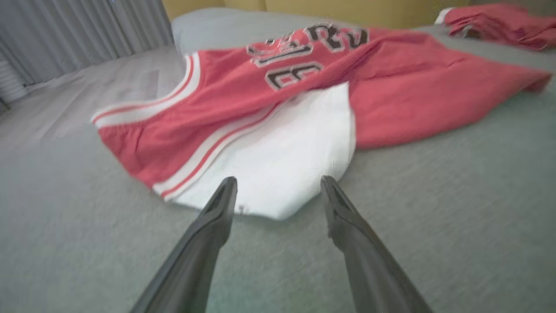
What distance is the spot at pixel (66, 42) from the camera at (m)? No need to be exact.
2.50

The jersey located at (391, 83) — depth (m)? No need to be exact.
0.19

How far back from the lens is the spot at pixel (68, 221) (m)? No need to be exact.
0.15

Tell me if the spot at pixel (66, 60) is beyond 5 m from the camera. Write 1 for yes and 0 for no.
0

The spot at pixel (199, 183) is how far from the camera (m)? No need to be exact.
0.15

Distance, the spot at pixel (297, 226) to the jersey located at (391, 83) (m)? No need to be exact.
0.15

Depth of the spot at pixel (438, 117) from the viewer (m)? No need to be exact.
0.16

